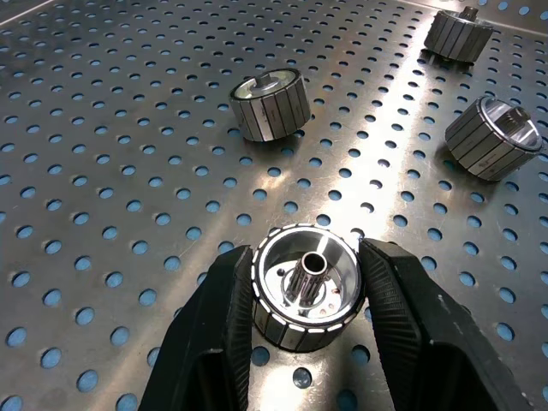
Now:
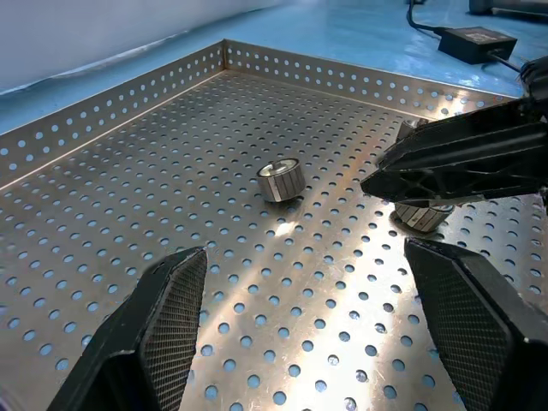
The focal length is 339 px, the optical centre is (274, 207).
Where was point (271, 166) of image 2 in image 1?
[253, 82]
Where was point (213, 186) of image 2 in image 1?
[160, 118]
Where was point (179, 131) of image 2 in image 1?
[101, 32]
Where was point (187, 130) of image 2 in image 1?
[114, 31]
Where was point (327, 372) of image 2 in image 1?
out of view
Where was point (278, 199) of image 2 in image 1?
[269, 136]
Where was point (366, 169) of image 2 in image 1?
[388, 87]
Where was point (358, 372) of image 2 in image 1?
out of view
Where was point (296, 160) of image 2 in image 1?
[295, 71]
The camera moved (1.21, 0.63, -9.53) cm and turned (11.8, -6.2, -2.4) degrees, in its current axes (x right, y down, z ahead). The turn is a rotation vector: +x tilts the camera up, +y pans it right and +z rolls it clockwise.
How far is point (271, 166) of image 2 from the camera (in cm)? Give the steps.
Same point in image 1: (253, 82)
Lens distortion: small
With the camera's turn undone = (253, 82) rotated by (-11.8, 6.2, 2.4) degrees = (294, 157)
Disparity in x = 294 - 271 = 23 px
Pixels from centre = 294 - 274 = 20 px
Depth = (focal length × move right - pixels from centre × move ahead) / disparity = (339 × 1.21 - 20 × (-9.53)) / 23 = (410.19 - (-190.6)) / 23 = 600.79 / 23 = 26.1 cm
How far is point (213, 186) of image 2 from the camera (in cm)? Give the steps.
Same point in image 1: (160, 118)
Lens distortion: small
With the camera's turn undone = (160, 118) rotated by (-11.8, 6.2, 2.4) degrees = (205, 188)
Disparity in x = 205 - 213 = -8 px, too small to triangulate
Depth by eye ≈ 28.7 cm
